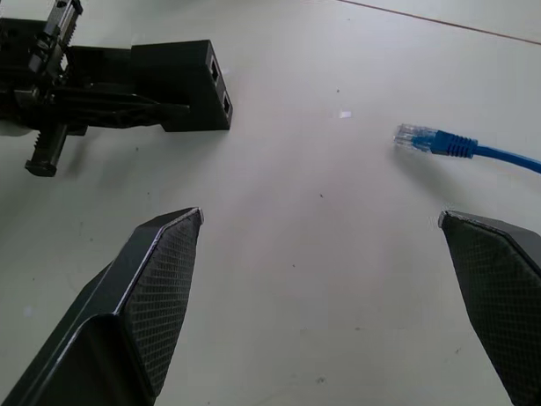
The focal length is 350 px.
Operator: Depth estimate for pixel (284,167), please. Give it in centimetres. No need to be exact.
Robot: 21 cm.
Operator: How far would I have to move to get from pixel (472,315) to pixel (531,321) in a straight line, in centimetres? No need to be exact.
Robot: 2 cm.
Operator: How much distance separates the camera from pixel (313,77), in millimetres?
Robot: 245 mm.
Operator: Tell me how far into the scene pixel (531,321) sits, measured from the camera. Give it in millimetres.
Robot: 65 mm.
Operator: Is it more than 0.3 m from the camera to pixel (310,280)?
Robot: No.
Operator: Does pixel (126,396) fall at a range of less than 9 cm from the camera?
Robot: Yes.
